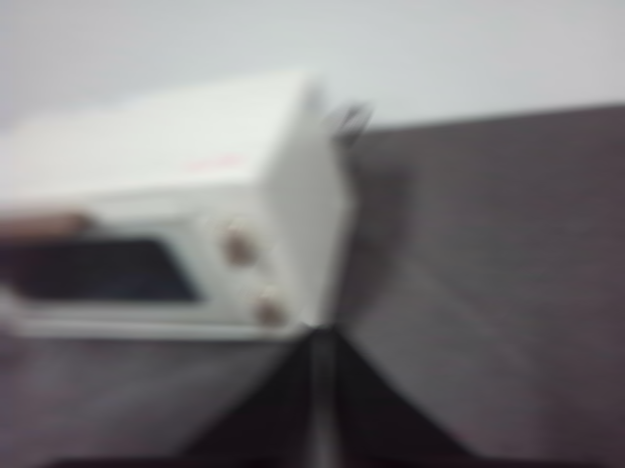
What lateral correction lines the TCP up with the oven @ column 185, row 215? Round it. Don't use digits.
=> ten centimetres left
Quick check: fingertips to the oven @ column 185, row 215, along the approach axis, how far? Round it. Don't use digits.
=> twenty centimetres
